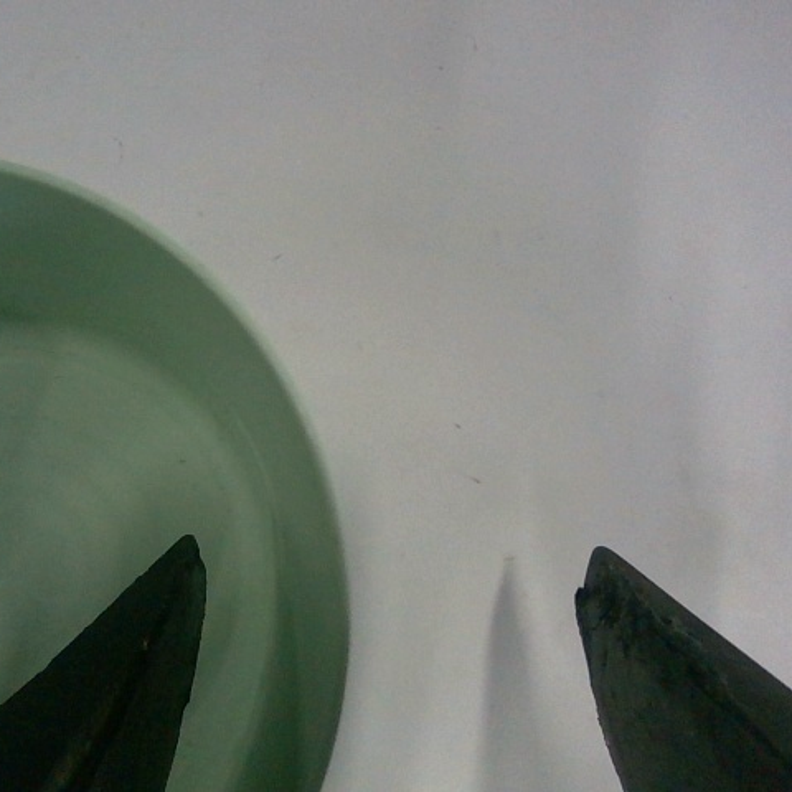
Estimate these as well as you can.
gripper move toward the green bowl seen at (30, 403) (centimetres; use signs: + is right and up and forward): [-6.6, 0.9, 3.0]
